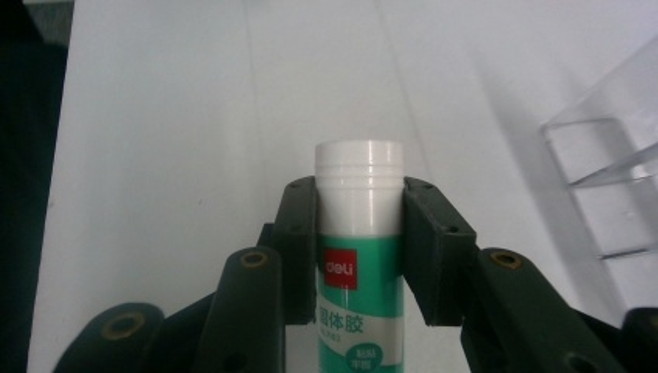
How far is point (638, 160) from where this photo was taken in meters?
0.167

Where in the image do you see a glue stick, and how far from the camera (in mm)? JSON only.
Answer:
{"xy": [357, 257], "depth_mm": 89}

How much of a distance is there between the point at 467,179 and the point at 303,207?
0.138 metres

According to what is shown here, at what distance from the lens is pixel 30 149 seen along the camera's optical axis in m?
0.178

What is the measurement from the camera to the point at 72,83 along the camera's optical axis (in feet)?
0.626

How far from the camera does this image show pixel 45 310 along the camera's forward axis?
15.1 cm

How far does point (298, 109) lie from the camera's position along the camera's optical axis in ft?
0.658

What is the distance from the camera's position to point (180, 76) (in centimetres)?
20.0

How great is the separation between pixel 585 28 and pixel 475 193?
0.173 metres

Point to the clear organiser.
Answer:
(606,156)

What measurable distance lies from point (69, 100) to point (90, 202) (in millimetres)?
64

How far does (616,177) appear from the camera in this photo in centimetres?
19.6

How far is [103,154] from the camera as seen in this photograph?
17.8 centimetres

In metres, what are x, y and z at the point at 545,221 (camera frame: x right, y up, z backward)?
(0.122, -0.020, -0.189)

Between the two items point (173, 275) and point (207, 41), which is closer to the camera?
point (173, 275)

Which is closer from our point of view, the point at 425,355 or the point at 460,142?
the point at 425,355

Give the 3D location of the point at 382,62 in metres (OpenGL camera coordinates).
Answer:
(0.035, 0.080, -0.219)

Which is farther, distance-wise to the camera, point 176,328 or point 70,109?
point 70,109

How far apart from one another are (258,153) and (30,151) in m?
0.120
